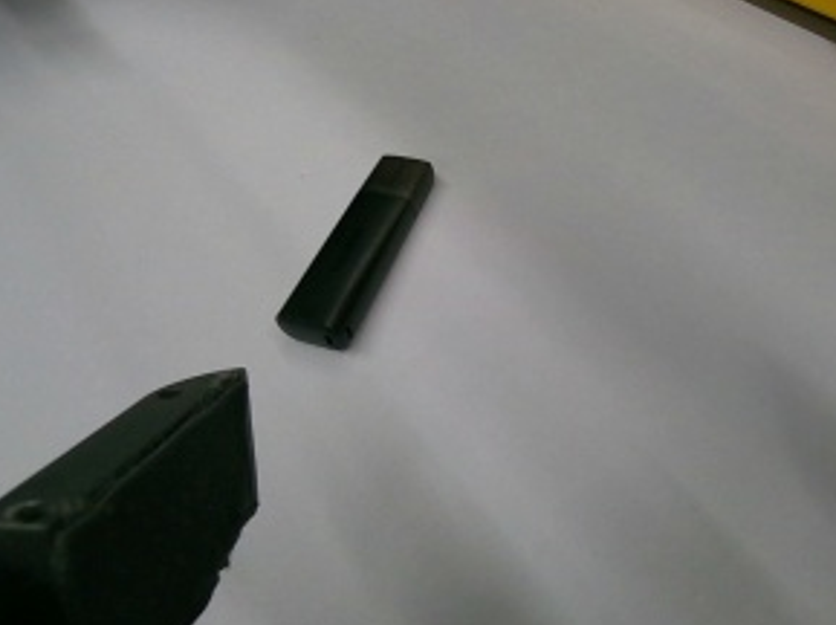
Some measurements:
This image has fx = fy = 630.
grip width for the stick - 1.8 cm
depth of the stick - 16.0 cm
